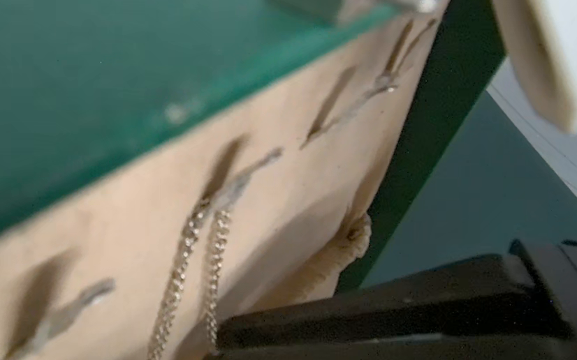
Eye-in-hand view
1. How far does the surface at x=569, y=188 lie from the point of view of this shot? A rough figure will do. Don't use digits.
Six hundred three millimetres.
2. Please tell me the depth of the surface at x=520, y=153 as seen from the camera. A rough figure will do. Don't use digits.
Five hundred sixty-six millimetres.
3. What depth does the camera see the surface at x=158, y=241 at? A rough figure will do. Don't use digits.
Seventy-seven millimetres.
4. Find the distance between the surface at x=362, y=177 and the camera. A rough figure will do. Don't use digits.
One hundred seventy millimetres.
5. Looking at this photo, is the surface at x=570, y=204 farther from the camera than the surface at x=220, y=217? Reply YES or NO.
YES.
6. How far would I have to move to get from the surface at x=220, y=217 to the surface at x=158, y=241 in a straight line? A rough figure will do. Don't use digits.
Seventeen millimetres.
7. Let me know the depth of the surface at x=346, y=232. A rough figure will do. Don't use digits.
One hundred ninety-three millimetres.
